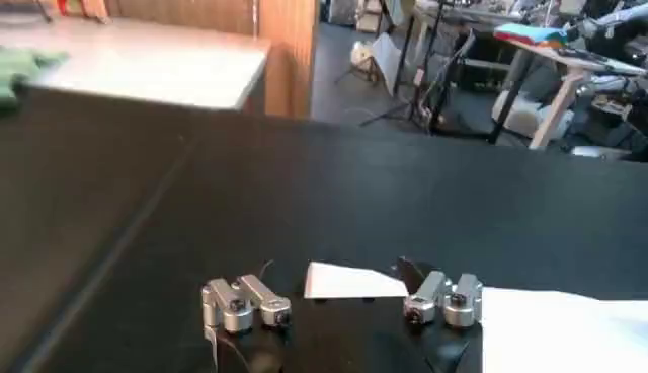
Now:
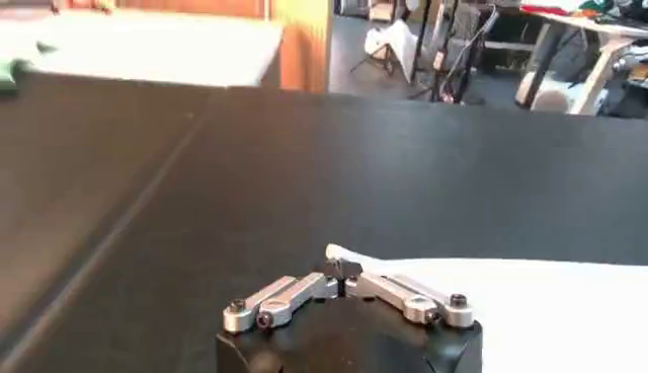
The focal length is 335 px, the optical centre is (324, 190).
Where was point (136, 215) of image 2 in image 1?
[137, 233]
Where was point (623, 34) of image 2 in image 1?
[581, 67]
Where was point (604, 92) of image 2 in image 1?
[570, 115]
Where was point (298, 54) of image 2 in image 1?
[283, 71]
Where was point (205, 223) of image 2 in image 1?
[196, 242]
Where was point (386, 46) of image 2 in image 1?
[370, 58]
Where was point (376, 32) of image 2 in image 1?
[361, 45]
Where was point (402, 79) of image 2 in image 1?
[385, 92]
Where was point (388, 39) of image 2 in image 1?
[373, 52]
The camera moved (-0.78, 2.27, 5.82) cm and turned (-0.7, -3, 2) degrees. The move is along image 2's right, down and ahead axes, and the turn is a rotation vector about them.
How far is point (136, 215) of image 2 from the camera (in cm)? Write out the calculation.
In image 1: (137, 233)
Lens distortion: small
With the camera's turn undone = (137, 233) rotated by (0.7, 3, -2) degrees = (161, 234)
Disparity in x = 161 − 136 = 25 px
Pixels from centre = 161 − 324 = -163 px
Depth = (focal length × move right − pixels from centre × move ahead) / disparity = (335 × (-0.78) − (-163) × 5.82) / 25 = (-261.3 − (-948.66)) / 25 = 687.36 / 25 = 27.5 cm
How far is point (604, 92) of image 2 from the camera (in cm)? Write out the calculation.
In image 1: (570, 115)
Lens distortion: small
With the camera's turn undone = (570, 115) rotated by (0.7, 3, -2) degrees = (596, 98)
Disparity in x = 596 − 604 = -8 px, too small to triangulate
Depth by eye ≈ 249.9 cm
